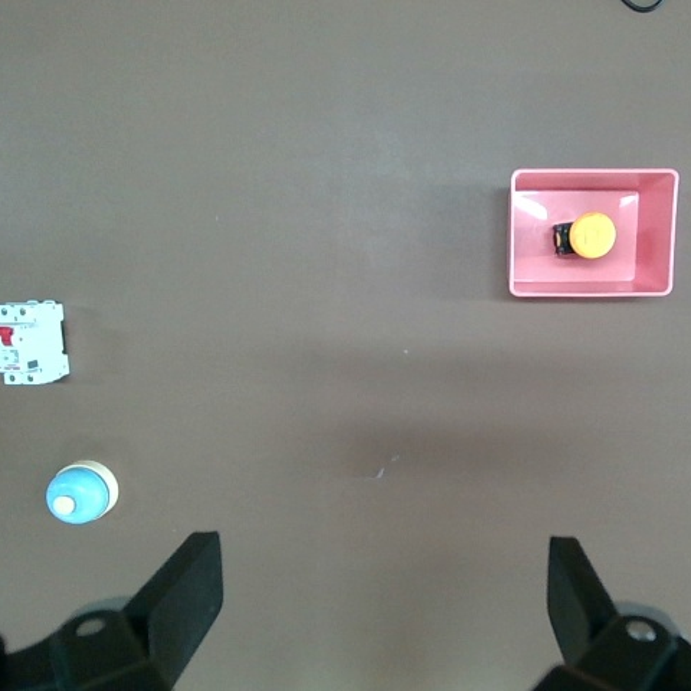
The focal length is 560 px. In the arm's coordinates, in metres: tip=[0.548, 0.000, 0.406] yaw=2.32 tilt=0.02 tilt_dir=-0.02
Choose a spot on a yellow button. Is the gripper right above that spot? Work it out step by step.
Yellow button: pixel (590, 233)
Going straight down, the gripper lands at: (417, 353)
Error right in the image ≈ 0.149 m
Error up in the image ≈ 0.114 m
Image right, in the arm's axes = (cos(yaw), sin(yaw)) = (cos(2.32), sin(2.32)) = (-0.681, 0.732)
Image up, in the arm's axes = (-sin(yaw), cos(yaw)) = (-0.732, -0.681)
Move = error right × image right + error up × image up = 0.149 × (-0.681, 0.732) + 0.114 × (-0.732, -0.681) = (-0.185, 0.031) m
Goal = tip + move = (0.548, 0.000) + (-0.185, 0.031) = (0.363, 0.031) m
Distance to move = √((-0.185)² + 0.031²) = 0.188 m
Lined up (within 0.02 m)? 0.188 ≥ 0.02, so no
